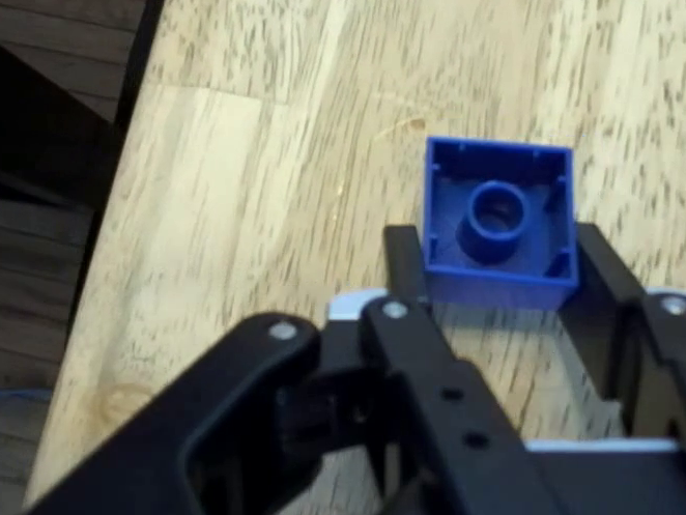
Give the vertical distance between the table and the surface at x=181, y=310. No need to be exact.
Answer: approx. 0 millimeters
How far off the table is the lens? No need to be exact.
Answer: approx. 195 millimeters
